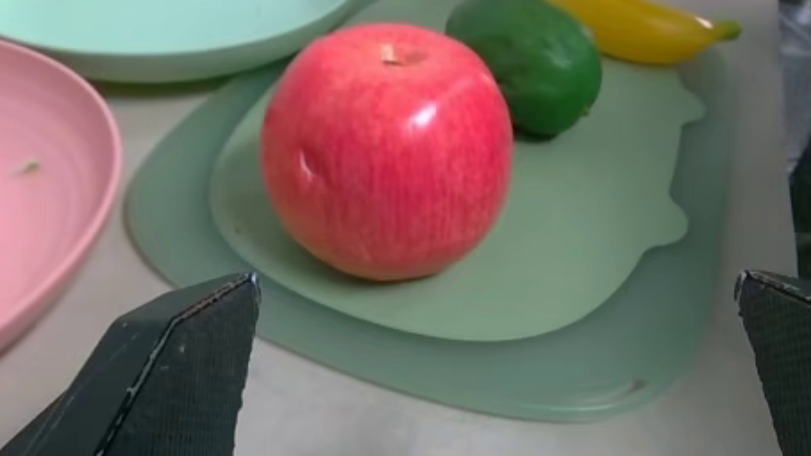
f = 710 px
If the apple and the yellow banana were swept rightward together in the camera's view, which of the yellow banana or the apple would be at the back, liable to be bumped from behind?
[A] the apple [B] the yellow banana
A
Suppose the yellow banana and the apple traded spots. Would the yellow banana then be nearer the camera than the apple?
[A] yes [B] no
A
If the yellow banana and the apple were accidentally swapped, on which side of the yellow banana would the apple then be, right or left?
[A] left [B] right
B
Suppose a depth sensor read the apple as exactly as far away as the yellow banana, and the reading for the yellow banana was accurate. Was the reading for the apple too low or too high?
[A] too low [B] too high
B
